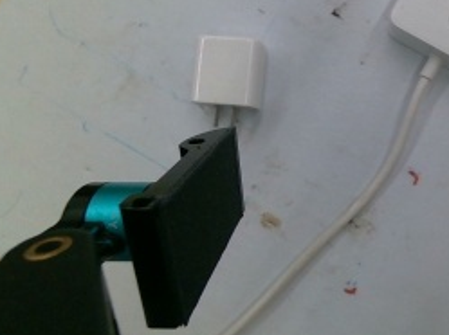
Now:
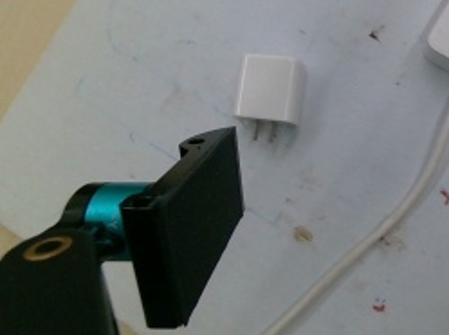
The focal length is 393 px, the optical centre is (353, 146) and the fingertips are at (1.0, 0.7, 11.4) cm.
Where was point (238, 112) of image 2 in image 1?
[197, 98]
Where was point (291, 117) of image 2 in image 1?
[252, 101]
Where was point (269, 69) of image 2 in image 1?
[227, 51]
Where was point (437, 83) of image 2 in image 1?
[402, 62]
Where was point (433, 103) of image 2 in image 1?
[399, 82]
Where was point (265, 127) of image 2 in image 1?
[226, 112]
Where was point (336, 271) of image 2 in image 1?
[305, 256]
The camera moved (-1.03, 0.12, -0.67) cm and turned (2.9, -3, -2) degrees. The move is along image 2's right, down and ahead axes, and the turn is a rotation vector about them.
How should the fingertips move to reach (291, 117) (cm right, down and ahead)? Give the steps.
Same point in image 1: (252, 101)
Lens distortion: small
Corrected for the turn = (252, 101) rotated by (-2.9, 3, 2) degrees = (275, 118)
Disparity in x = 275 - 291 = -16 px
Pixels from centre = 275 - 353 = -78 px
Depth = (focal length · move right - pixels from centre · move ahead) / disparity = (393 · (-1.03) - (-78) · (-0.67)) / (-16) = (-404.79 - 52.26) / (-16) = -457.05 / (-16) = 28.6 cm
Right of the camera = (x - centre x) · depth / focal length = (291 - 353) · 28.6 / 393 = -4.5 cm
Down from the camera = (y - centre y) · depth / focal length = (117 - 146) · 28.6 / 393 = -2.1 cm
From the fingertips = (right, down, depth) - fingertips = (-4.5, -2.1, 28.6) - (1.0, 0.7, 11.4) = (-5.5, -2.8, 17.2) cm
Would closing now pinch that exact spot? no
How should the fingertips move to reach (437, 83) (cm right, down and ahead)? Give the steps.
Same point in image 1: (402, 62)
Lens distortion: small
Corrected for the turn = (402, 62) rotated by (-2.9, 3, 2) degrees = (425, 84)
Disparity in x = 425 - 437 = -12 px
Pixels from centre = 425 - 353 = 72 px
Depth = (focal length · move right - pixels from centre · move ahead) / disparity = (393 · (-1.03) - 72 · (-0.67)) / (-12) = (-404.79 - (-48.24)) / (-12) = -356.55 / (-12) = 29.7 cm
Right of the camera = (x - centre x) · depth / focal length = (437 - 353) · 29.7 / 393 = 6.3 cm
Down from the camera = (y - centre y) · depth / focal length = (83 - 146) · 29.7 / 393 = -4.8 cm
From the fingertips = (right, down, depth) - fingertips = (6.3, -4.8, 29.7) - (1.0, 0.7, 11.4) = (5.3, -5.5, 18.3) cm
Would closing now pinch that exact spot? no
